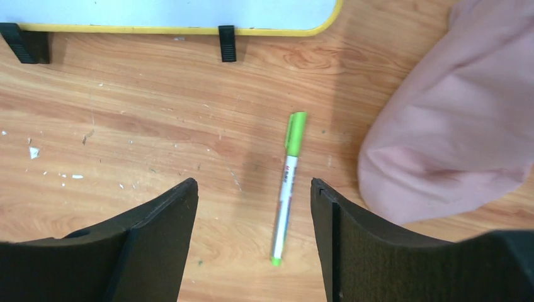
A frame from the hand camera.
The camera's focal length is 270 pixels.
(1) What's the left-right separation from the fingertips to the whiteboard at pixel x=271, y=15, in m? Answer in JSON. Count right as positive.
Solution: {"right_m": 0.011}
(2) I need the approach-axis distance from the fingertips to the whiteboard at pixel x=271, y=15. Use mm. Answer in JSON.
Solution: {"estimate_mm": 138}
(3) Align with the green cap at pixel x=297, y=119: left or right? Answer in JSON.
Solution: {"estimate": "right"}
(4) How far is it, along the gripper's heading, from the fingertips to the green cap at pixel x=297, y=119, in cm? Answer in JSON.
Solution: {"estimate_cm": 9.9}
